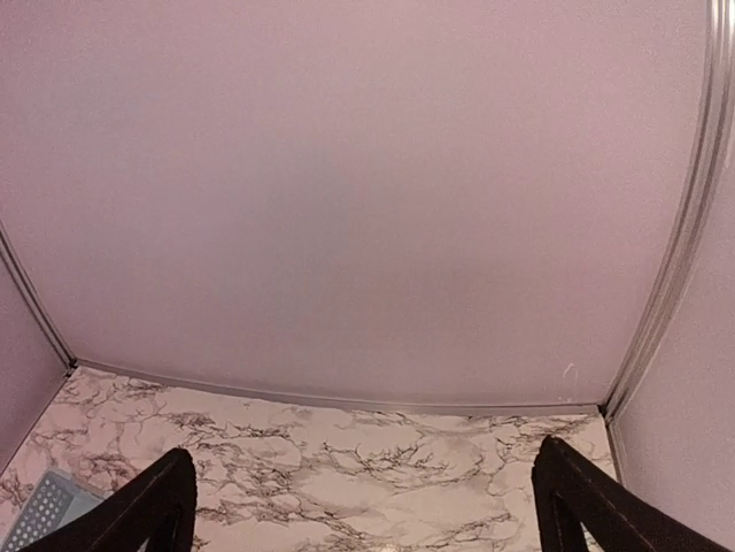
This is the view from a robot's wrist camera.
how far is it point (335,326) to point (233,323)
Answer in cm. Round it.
~17 cm
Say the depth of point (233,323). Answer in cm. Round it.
~62 cm
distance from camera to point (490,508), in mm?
~465 mm
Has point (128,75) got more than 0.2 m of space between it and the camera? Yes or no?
Yes
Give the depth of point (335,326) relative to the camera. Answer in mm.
~579 mm
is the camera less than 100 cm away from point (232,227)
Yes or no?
Yes
